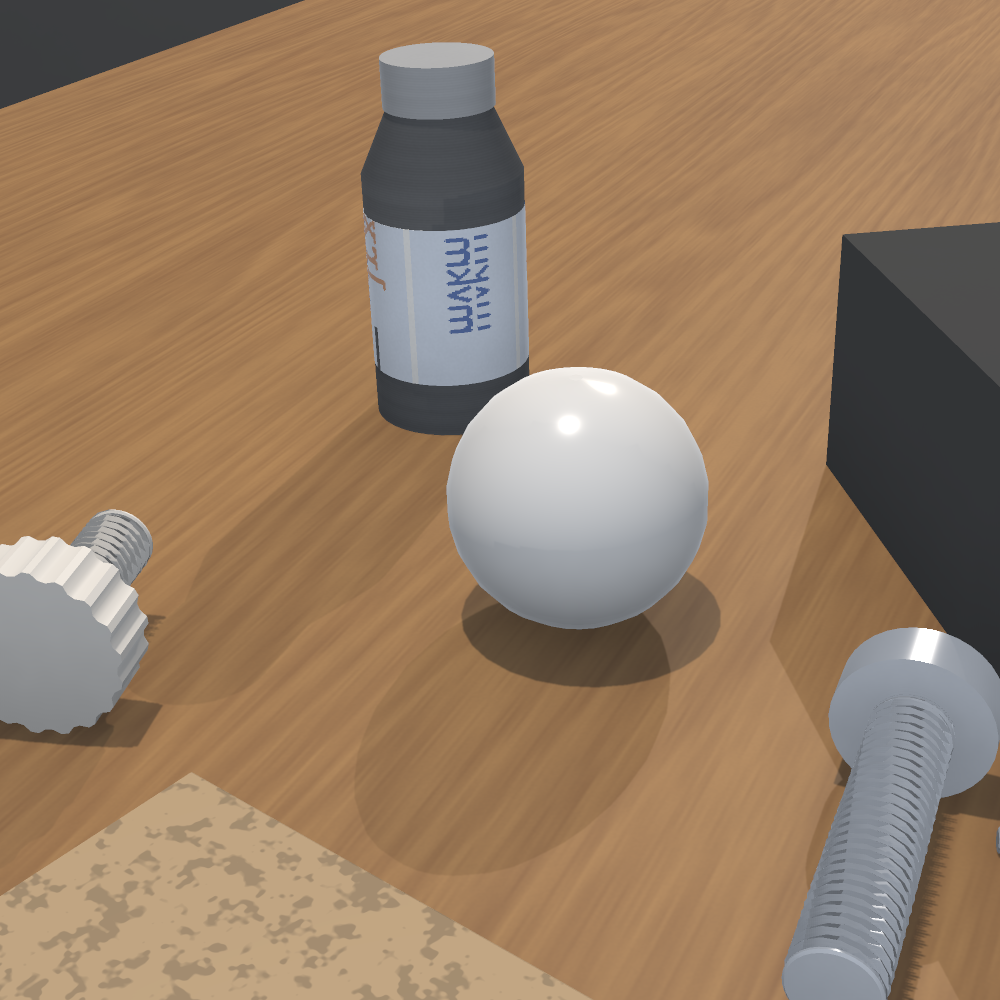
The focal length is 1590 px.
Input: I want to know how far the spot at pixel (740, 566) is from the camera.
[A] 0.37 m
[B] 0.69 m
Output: [A] 0.37 m
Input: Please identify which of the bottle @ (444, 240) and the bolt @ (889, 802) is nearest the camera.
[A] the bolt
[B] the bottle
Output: [A] the bolt
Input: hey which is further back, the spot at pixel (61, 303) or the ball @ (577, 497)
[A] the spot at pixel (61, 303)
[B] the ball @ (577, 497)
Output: [A] the spot at pixel (61, 303)
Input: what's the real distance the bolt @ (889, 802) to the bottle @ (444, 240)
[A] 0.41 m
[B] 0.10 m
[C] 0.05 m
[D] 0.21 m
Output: [D] 0.21 m
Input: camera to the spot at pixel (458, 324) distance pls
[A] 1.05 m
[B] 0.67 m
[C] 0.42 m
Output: [C] 0.42 m
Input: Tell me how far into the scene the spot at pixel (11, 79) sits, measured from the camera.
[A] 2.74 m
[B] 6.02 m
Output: [A] 2.74 m
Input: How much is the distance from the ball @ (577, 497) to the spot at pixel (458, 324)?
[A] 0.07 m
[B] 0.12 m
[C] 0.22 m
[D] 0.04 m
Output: [B] 0.12 m
